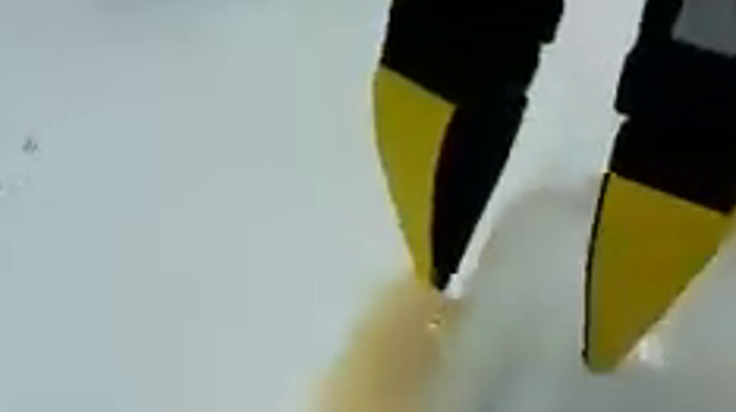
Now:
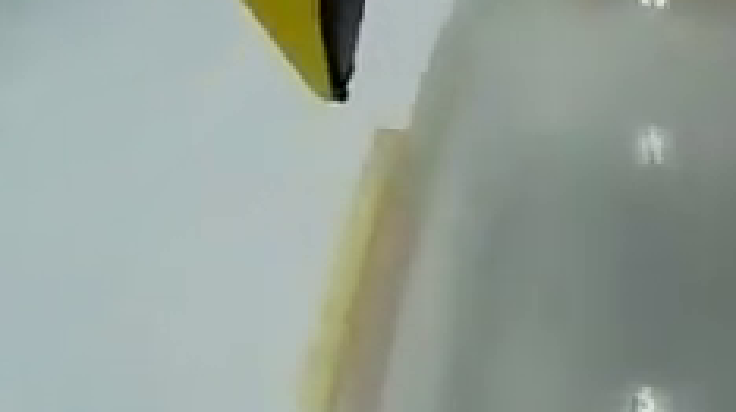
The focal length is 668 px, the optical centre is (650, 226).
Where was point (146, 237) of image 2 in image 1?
[225, 266]
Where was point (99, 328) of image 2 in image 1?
[154, 324]
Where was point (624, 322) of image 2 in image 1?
out of view
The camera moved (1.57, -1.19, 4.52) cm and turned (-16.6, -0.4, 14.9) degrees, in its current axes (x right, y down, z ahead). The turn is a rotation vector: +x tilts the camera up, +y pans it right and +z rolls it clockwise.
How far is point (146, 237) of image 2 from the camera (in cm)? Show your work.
In image 1: (225, 266)
Lens distortion: too large to triangulate
Estimated depth ~ 21.0 cm
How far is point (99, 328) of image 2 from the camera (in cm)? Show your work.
In image 1: (154, 324)
Lens distortion: too large to triangulate
Estimated depth ~ 19.7 cm
